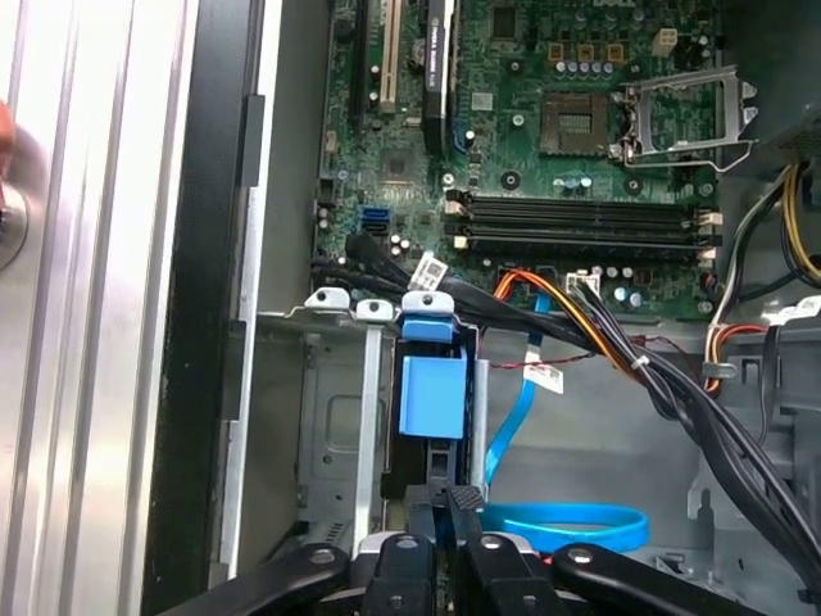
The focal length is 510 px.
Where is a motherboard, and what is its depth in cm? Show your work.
Pixel: (477, 148)
Endpoints: (322, 159), (712, 159)
Size in pixels = 712 - 322 = 390 px
Physical size: about 23.6 cm
Depth = focal length * physical size / size in pixels = 510 * 23.6 / 390 = 30.9 cm
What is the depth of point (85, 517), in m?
0.33
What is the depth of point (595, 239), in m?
0.30
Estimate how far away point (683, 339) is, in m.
0.31
